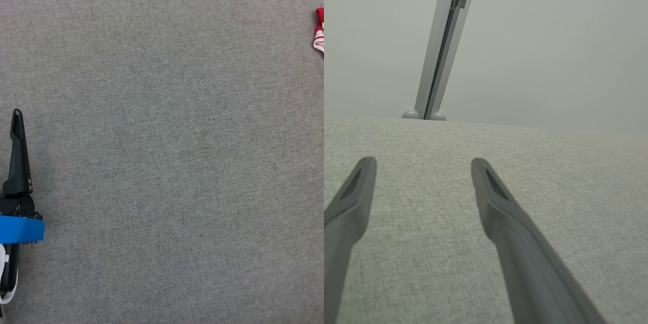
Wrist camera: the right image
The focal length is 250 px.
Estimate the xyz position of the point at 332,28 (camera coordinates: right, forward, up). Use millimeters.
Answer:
(-268, 388, 237)

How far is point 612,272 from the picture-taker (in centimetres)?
16.6

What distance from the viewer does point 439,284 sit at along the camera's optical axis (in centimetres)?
11.8

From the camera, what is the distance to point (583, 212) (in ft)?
0.682

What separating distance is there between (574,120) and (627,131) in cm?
24.1

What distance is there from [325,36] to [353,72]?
8.0 cm

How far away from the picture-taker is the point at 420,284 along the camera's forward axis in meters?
0.115

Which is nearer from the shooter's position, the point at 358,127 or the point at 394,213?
the point at 394,213

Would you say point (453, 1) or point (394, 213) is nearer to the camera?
point (394, 213)

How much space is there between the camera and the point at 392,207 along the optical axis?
14.5 centimetres

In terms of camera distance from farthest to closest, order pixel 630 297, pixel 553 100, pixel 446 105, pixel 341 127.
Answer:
pixel 553 100 → pixel 446 105 → pixel 341 127 → pixel 630 297

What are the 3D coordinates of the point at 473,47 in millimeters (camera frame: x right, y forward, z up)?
(-26, 538, 247)

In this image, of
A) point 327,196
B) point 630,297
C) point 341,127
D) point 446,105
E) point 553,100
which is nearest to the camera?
point 327,196

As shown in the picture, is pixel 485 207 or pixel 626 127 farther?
pixel 626 127

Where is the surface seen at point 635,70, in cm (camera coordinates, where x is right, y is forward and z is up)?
(41.3, 78.3, 25.9)

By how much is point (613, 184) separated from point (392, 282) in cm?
22.7

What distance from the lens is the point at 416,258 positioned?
12.4cm

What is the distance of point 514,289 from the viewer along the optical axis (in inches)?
2.68

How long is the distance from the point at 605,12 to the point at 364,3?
0.540 m

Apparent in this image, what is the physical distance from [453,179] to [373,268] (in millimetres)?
90

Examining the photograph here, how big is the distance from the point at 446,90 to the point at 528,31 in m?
0.220

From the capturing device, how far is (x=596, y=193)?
9.55 inches

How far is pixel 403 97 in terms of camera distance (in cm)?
53.0
